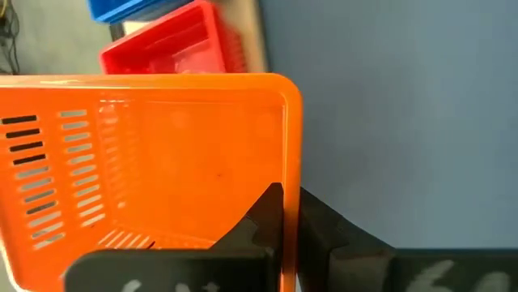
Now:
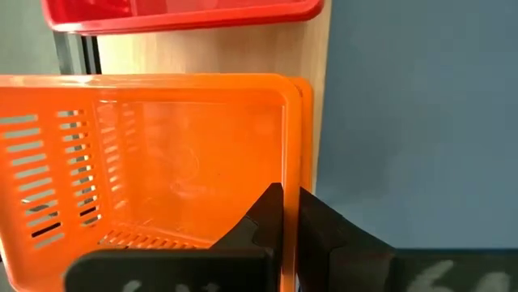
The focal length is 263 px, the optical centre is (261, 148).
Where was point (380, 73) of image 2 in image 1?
[315, 128]
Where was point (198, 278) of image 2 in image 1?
on the gripper
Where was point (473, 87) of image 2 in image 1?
[379, 129]
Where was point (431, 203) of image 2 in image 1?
[377, 216]
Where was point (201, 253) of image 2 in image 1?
on the gripper
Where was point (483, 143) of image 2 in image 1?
[399, 167]
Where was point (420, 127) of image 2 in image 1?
[352, 161]
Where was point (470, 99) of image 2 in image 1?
[380, 137]
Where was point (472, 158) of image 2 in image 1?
[395, 179]
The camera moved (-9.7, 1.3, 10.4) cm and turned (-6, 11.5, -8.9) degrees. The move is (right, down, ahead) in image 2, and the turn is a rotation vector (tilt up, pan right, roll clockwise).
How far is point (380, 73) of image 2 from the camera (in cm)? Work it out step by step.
Same point in image 1: (315, 128)
Lens distortion: small
Without the rotation = (315, 128) rotated by (6, -11.5, 8.9) degrees = (266, 105)
Shift in x = 266 - 380 = -114 px
Pixels from centre = 266 - 261 = 5 px
Depth = (focal length * move right - pixels from centre * move ahead) / shift = (263 * (-9.7) - 5 * 10.4) / (-114) = (-2551.1 - 52) / (-114) = -2603.1 / (-114) = 22.8 cm
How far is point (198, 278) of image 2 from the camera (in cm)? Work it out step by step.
Same point in image 1: it moves with the camera, so can't triangulate
Depth by eye ~ 3.5 cm
